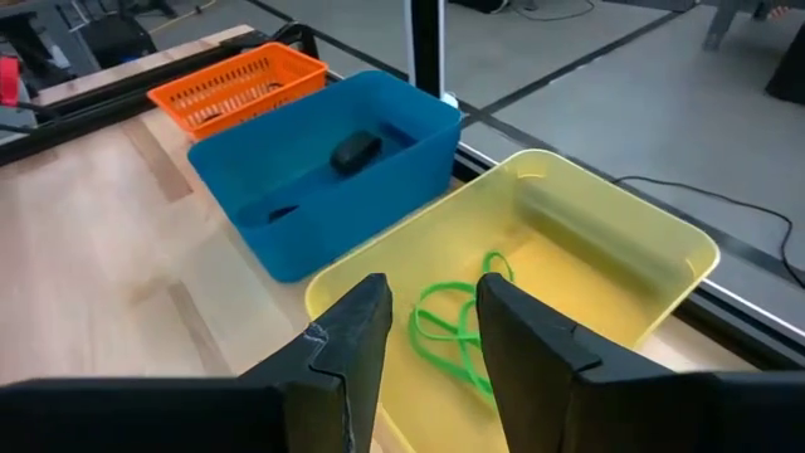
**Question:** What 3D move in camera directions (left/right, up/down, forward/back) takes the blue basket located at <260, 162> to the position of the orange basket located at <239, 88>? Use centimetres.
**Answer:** Left: 6.3 centimeters / up: 10.1 centimeters / forward: 11.1 centimeters.

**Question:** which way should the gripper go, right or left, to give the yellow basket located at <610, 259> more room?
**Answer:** Left.

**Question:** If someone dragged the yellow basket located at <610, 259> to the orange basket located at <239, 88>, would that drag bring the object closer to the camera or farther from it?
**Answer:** Farther.

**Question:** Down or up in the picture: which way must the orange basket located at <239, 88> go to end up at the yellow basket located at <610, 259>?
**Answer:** Down.

